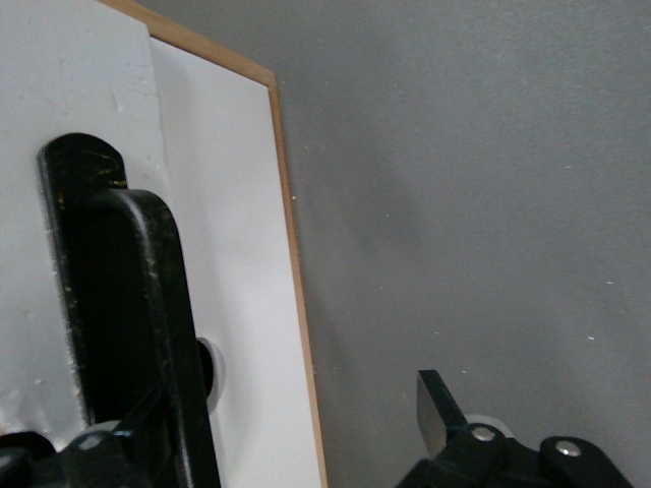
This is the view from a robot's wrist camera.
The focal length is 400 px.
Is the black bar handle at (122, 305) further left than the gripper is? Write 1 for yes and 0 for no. 1
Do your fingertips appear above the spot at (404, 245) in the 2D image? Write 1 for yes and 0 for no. 0
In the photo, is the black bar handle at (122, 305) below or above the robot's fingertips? above
